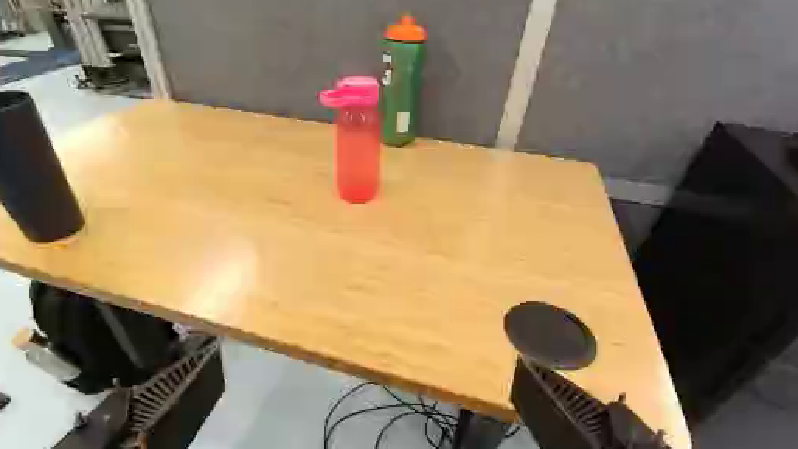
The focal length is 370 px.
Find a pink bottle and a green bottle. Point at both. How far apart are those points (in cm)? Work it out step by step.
Pink bottle: pixel (354, 97), depth ≈ 49.5 cm
Green bottle: pixel (405, 36), depth ≈ 64.6 cm
Gap across the image ≈ 20.0 cm
Depth gap = 64.6 − 49.5 = 15.1 cm
Total distance = √(gap across the image² + depth gap²) = √(20.0² + 15.1²) = 25.1 cm
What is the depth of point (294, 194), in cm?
60.3
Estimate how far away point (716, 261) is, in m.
0.562
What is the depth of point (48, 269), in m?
0.448
